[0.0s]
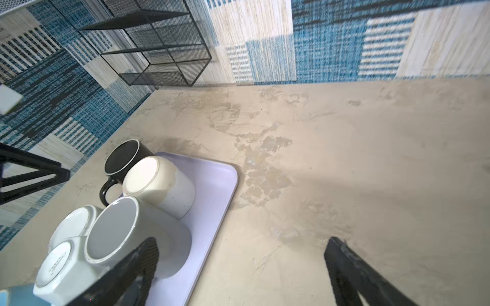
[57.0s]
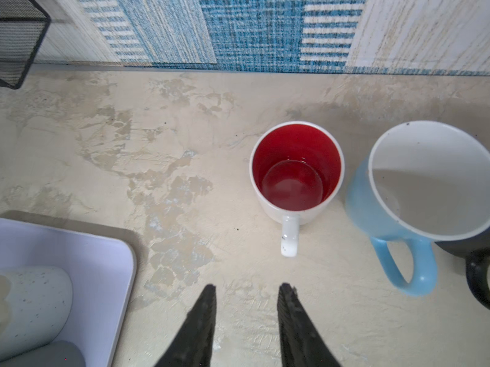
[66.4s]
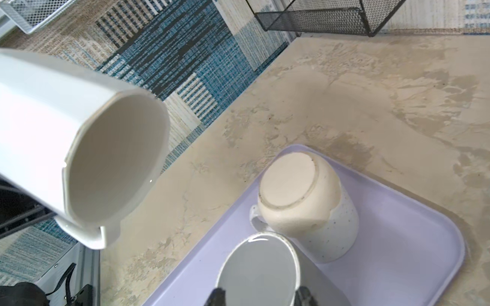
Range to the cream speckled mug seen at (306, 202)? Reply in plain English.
The cream speckled mug seen at (306, 202) sits about 223 millimeters away.
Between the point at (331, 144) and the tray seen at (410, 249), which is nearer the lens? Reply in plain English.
The tray seen at (410, 249) is nearer the lens.
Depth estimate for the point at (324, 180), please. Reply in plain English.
The depth is 234 millimeters.
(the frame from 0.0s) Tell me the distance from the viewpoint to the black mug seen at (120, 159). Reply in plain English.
I'd estimate 324 millimeters.
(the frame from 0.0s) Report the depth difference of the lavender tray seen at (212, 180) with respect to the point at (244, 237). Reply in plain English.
Around 82 millimeters deeper.
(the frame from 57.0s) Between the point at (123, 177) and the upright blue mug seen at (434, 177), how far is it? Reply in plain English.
I get 369 millimeters.
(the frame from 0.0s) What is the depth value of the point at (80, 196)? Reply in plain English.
The camera is 465 millimeters from the point at (80, 196).
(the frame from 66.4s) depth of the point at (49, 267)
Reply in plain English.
It's about 691 millimeters away.
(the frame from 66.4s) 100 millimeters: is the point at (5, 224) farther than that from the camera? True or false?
True
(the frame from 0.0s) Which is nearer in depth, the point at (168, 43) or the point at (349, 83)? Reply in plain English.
Pretty sure it's the point at (349, 83).
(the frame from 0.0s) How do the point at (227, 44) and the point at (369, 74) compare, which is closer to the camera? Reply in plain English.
The point at (369, 74) is nearer.
